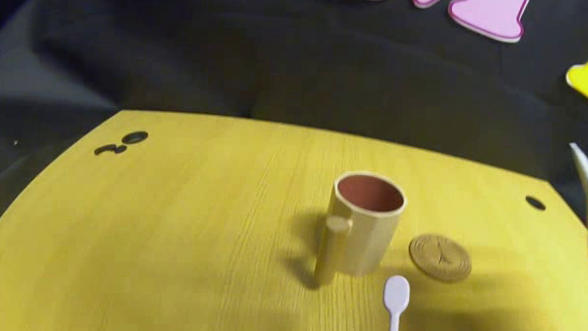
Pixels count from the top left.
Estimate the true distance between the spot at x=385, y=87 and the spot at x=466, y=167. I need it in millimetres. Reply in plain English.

About 278mm.

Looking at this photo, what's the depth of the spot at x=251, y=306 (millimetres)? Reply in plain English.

279mm.

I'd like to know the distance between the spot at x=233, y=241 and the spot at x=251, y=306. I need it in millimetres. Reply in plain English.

99mm or so.

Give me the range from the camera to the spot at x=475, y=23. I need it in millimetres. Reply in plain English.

420mm.

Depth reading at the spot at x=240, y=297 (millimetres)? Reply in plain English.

288mm.

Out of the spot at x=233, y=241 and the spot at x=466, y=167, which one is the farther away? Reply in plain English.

The spot at x=466, y=167 is deeper.

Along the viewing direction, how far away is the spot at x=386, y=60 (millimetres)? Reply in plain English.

The depth is 507mm.

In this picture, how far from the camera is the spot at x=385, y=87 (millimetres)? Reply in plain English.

The camera is 545mm from the spot at x=385, y=87.

